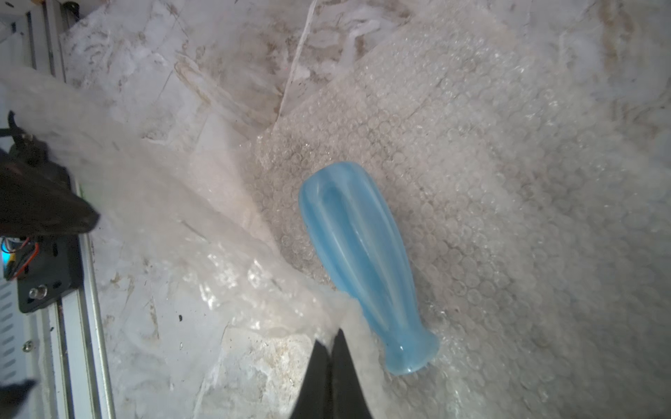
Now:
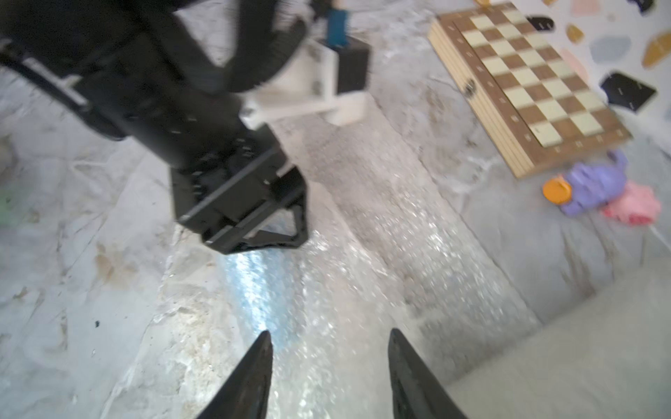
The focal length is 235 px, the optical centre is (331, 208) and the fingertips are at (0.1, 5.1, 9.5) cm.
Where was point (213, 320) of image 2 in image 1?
[291, 330]
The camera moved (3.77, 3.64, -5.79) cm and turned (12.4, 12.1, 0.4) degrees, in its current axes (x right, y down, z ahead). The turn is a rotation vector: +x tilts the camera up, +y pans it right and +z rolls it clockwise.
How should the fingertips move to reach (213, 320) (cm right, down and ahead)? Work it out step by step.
Match in image 1: (291, 330)
Lens distortion: small
With the camera's turn undone = (291, 330) rotated by (-12.4, -12.1, -0.4) degrees = (227, 417)
Parallax in y = 417 - 320 = 97 px
Pixels from centre = 417 - 208 = 209 px
Depth = (focal length * move down - pixels from centre * move ahead) / parallax = (235 * 3.64 - 209 * (-5.79)) / 97 = (855.4 - (-1210.11)) / 97 = 2065.51 / 97 = 21.3 cm
Right of the camera ~ -10.7 cm
Down from the camera ~ 9.4 cm
Offset = (right, down, depth) - fingertips = (-10.7, 9.4, 21.3) - (0.1, 5.1, 9.5) = (-10.8, 4.3, 11.8) cm
Between the fingers? no
